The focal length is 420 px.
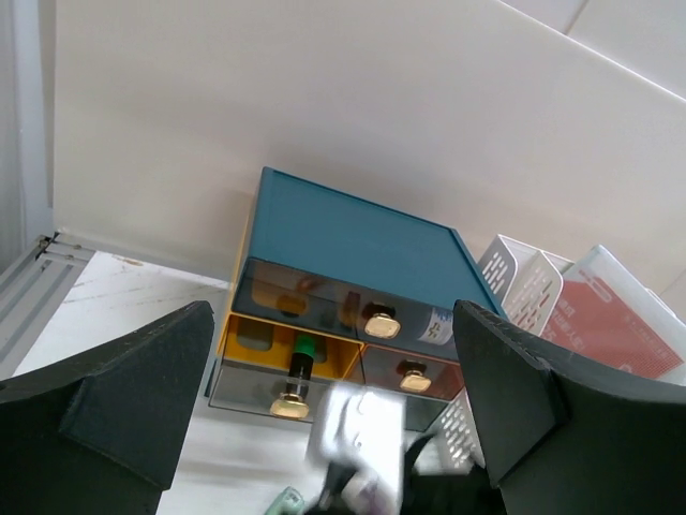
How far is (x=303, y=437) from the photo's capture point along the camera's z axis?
21.54 inches

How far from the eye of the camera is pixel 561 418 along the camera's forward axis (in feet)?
0.239

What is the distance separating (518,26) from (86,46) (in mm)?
582

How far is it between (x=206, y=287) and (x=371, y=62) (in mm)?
435

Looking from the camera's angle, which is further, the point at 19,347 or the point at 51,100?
the point at 51,100

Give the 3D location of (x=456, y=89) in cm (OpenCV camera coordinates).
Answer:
(16.3, -25.7, 61.8)

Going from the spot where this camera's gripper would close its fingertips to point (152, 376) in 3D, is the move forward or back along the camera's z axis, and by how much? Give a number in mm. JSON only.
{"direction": "back", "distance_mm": 46}

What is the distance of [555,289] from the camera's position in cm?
60.7

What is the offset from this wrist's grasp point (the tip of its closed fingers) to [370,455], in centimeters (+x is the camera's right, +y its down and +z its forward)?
(1.8, 7.7, 5.4)

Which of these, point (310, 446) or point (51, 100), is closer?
point (310, 446)

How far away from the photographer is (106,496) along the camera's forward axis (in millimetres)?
85

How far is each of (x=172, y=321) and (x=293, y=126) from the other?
554mm

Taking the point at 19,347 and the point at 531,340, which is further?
the point at 19,347

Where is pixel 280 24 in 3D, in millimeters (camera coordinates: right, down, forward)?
(-87, -315, 548)

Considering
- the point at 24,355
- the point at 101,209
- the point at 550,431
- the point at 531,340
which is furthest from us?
the point at 101,209

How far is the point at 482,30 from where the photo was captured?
574mm

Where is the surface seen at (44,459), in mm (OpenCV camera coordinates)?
(-49, 32, 67)

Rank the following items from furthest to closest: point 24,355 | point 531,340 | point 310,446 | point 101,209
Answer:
point 101,209 → point 24,355 → point 310,446 → point 531,340

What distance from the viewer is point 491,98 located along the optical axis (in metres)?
0.629

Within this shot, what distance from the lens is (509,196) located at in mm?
730

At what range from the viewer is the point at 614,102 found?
64.9 cm

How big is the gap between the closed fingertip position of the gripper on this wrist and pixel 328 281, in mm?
294

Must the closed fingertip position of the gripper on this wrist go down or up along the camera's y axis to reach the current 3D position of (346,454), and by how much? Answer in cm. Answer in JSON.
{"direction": "down", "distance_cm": 7.5}

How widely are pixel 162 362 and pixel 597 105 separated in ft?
2.461

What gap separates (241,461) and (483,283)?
379 millimetres

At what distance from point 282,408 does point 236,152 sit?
397mm

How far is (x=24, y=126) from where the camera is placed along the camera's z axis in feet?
2.125
